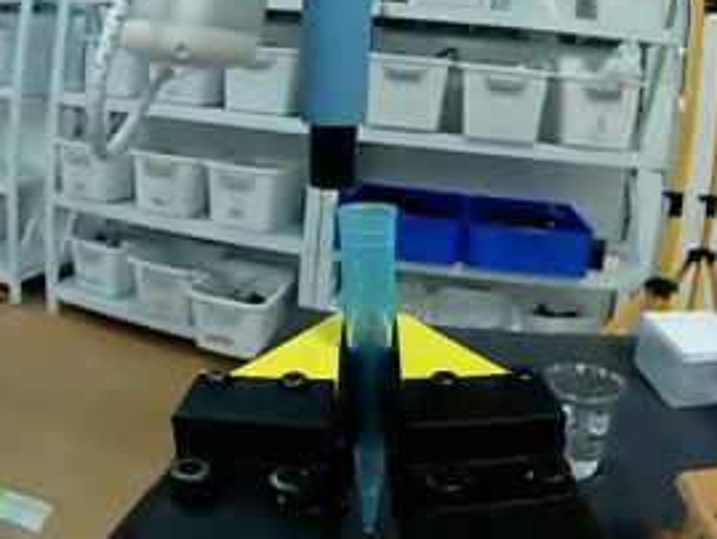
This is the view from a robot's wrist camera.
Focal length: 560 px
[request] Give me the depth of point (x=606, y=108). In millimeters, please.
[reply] 1602
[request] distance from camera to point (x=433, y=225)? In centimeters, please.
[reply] 179.6
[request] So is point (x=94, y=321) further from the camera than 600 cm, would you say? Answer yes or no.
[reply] No.
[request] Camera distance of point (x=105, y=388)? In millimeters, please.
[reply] 1799
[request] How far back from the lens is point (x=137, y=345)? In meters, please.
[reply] 2.157
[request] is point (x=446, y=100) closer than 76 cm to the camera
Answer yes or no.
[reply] No.
